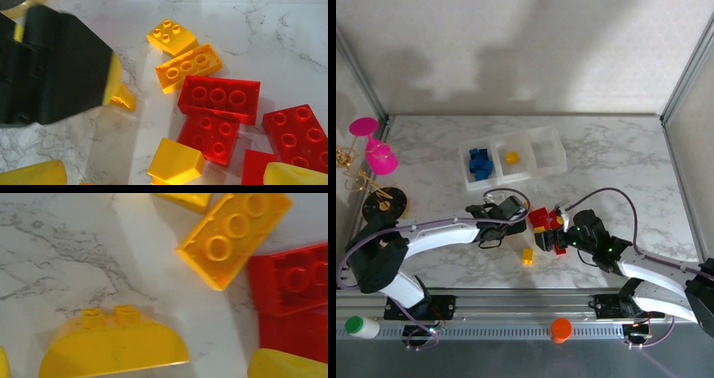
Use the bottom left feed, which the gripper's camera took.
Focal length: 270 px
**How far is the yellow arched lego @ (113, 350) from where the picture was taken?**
109 millimeters

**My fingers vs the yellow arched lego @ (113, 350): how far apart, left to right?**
left: 6 millimeters

